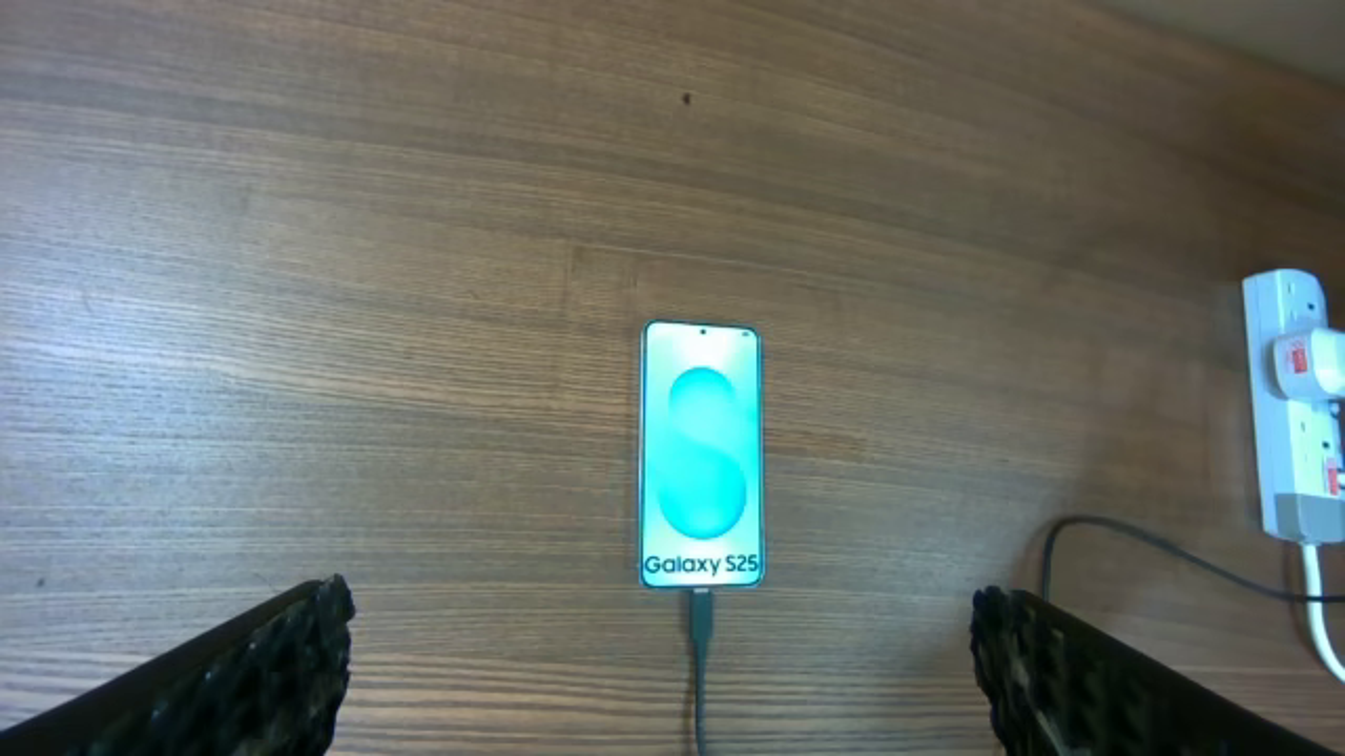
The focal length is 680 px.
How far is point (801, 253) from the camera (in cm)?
42.6
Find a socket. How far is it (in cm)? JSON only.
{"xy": [1283, 292], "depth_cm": 51.7}
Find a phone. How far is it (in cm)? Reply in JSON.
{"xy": [702, 473], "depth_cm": 37.7}
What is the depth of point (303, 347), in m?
0.333
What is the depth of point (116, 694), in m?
0.062
